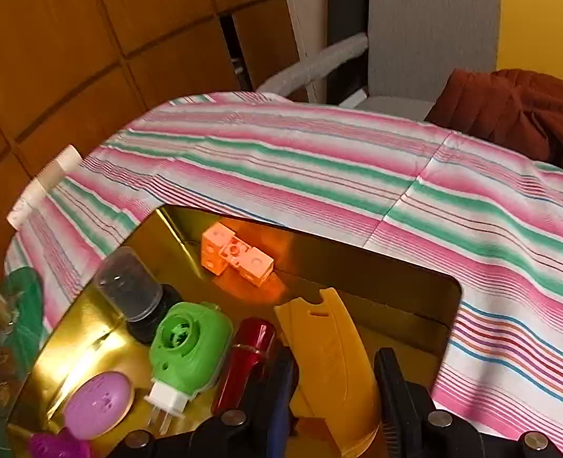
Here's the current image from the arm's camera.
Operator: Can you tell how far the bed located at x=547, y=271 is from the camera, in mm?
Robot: 188 millimeters
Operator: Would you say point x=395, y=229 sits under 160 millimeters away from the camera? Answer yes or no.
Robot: no
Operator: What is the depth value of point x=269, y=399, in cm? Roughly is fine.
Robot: 8 centimeters
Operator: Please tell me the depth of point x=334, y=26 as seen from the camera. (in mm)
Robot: 951 millimeters
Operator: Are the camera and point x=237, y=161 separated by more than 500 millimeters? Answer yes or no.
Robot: no
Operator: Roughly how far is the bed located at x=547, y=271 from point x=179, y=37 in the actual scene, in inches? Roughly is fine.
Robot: 44 inches
